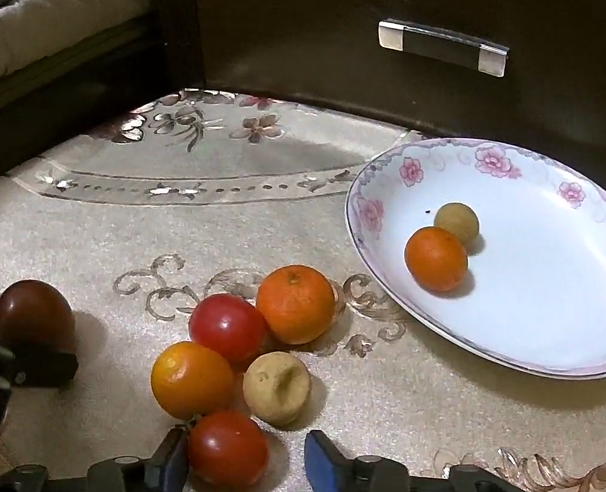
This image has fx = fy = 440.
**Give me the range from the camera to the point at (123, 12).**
It's about 377 mm away.

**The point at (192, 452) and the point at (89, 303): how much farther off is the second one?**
81 mm, approximately.

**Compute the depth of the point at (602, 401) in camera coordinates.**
Estimated at 165 mm.

